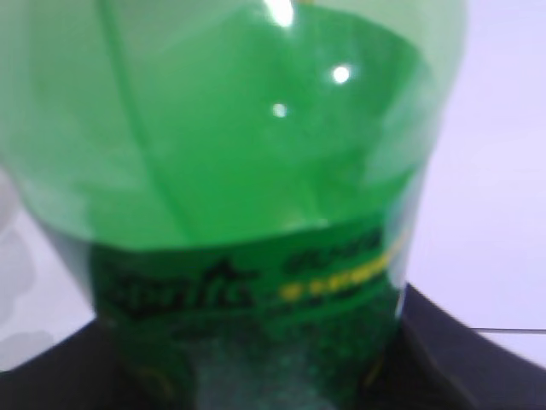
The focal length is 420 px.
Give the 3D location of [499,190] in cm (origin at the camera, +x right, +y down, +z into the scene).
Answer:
(13.8, 0.1, 26.0)

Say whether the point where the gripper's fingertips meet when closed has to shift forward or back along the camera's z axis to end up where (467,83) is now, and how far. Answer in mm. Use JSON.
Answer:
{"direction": "forward", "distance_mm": 169}

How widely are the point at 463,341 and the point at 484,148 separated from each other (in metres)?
0.230

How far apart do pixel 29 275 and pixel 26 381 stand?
0.763 feet

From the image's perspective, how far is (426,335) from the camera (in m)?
0.074

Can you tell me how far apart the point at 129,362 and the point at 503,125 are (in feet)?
0.903

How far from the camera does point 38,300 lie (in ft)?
0.874

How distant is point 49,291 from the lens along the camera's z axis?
0.898ft

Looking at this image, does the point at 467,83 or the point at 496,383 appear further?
the point at 467,83

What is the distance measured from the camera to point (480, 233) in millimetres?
254

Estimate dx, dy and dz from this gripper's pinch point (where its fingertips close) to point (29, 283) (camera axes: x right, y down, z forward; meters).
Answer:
(-0.151, 0.033, 0.141)

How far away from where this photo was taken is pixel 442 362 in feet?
0.214

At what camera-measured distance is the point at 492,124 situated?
0.903 feet

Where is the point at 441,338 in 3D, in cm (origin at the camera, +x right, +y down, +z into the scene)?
(2.9, 2.6, 7.3)

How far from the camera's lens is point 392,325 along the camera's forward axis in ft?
0.262

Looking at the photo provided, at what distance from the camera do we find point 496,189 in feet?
0.856

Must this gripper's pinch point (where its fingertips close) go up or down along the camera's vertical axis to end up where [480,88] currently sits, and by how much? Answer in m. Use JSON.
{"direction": "up", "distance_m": 0.094}

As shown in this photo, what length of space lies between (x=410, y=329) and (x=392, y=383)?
0.012m

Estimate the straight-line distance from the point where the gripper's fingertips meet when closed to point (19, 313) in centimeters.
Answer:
20.7

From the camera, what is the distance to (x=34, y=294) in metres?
0.264

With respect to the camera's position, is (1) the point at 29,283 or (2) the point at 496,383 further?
(1) the point at 29,283

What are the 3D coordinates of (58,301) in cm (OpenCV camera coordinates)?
(-14.2, 7.4, 27.7)

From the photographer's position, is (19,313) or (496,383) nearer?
(496,383)
